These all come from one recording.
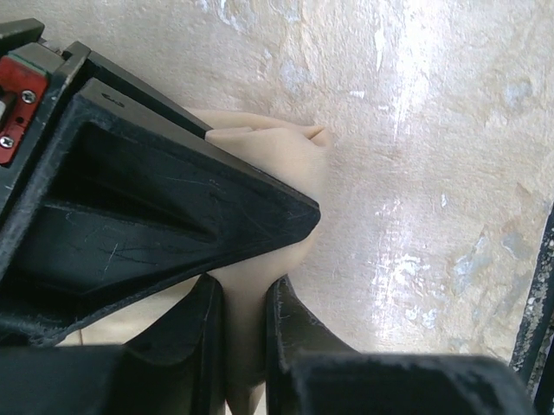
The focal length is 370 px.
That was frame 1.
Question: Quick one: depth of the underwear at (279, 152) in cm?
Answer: 12

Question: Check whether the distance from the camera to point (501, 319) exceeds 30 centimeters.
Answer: no

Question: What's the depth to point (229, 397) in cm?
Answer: 11

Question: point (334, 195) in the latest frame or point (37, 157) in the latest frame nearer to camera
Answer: point (37, 157) in the latest frame

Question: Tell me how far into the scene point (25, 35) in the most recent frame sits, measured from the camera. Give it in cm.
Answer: 9

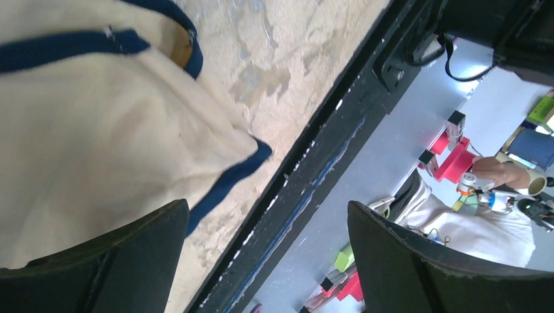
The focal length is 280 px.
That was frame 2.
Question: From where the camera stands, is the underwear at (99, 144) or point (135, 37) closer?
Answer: point (135, 37)

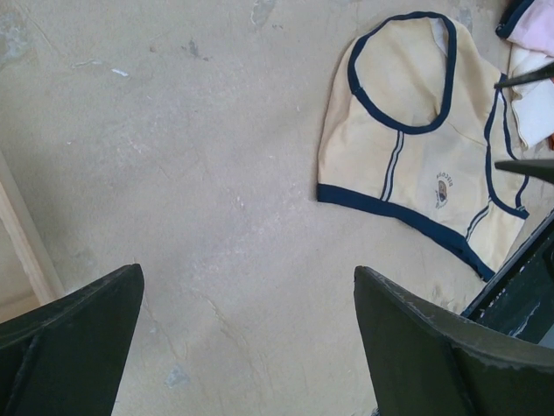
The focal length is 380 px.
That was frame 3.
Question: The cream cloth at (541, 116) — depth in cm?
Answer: 46

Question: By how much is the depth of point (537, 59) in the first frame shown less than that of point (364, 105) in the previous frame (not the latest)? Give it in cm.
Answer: 16

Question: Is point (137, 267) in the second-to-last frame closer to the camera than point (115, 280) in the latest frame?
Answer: yes

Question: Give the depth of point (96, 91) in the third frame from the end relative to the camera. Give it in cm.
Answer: 9

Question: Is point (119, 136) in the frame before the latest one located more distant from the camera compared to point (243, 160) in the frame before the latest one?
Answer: no

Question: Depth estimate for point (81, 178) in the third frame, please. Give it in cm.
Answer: 23

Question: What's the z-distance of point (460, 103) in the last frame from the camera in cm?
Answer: 40

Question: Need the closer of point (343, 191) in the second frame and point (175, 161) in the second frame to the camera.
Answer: point (175, 161) in the second frame

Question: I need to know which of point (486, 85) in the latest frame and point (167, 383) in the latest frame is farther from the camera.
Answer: point (486, 85) in the latest frame

